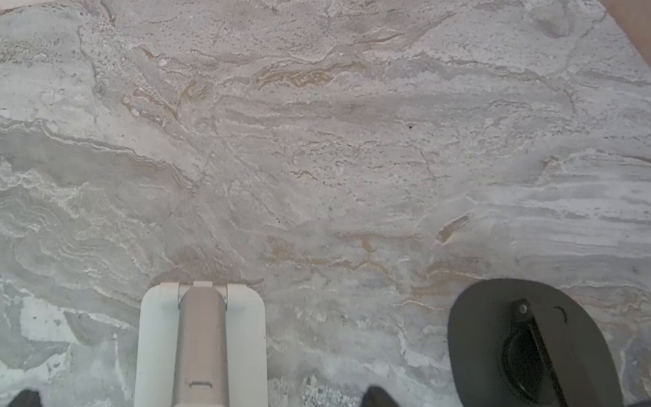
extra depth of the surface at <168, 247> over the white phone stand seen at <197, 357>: 62 mm
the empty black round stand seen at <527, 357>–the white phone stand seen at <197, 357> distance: 174 mm
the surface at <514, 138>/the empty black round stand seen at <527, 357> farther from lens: The surface at <514, 138>
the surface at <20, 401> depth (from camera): 73 mm
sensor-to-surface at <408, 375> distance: 244 mm
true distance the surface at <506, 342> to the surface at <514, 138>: 122 mm
